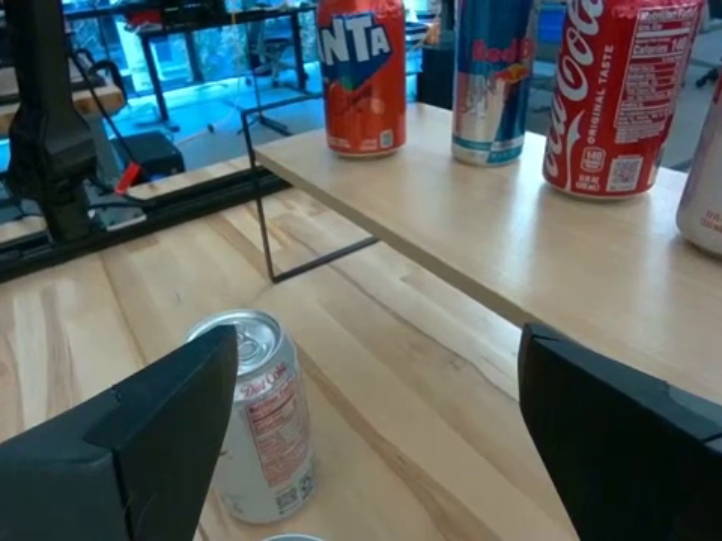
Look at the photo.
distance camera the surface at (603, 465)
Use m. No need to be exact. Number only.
0.08

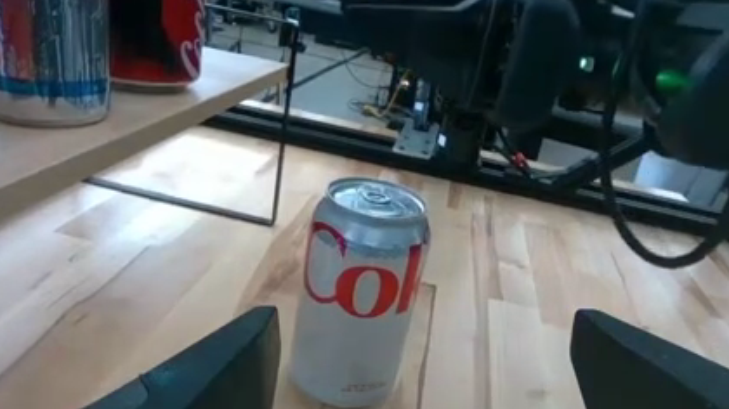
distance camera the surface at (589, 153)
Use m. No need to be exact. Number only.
1.00

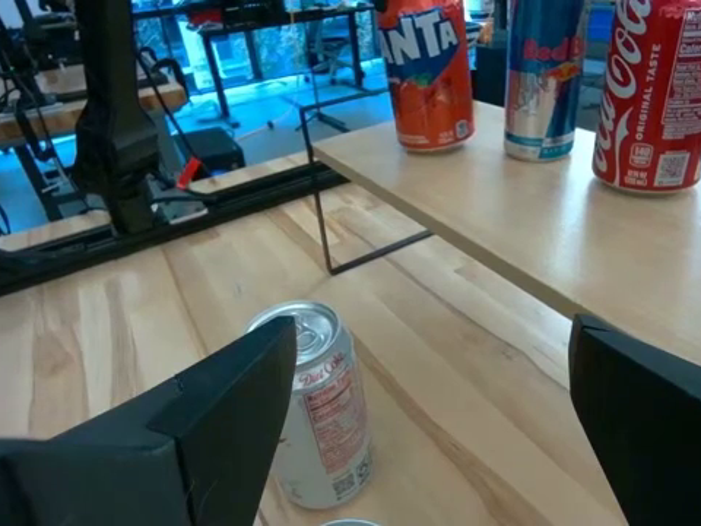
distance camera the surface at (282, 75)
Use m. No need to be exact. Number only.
3.95

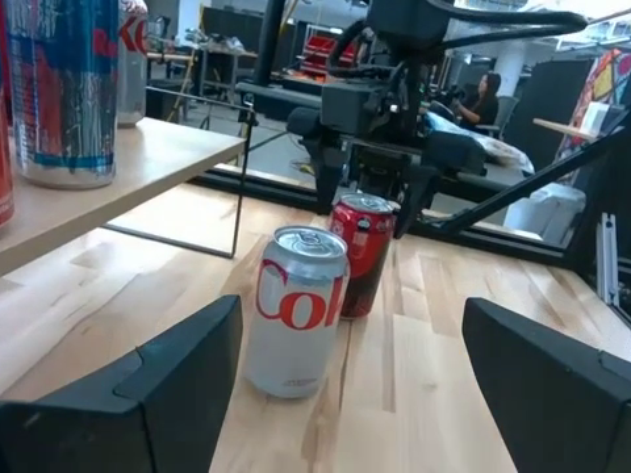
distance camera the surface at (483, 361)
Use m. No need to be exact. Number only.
0.09

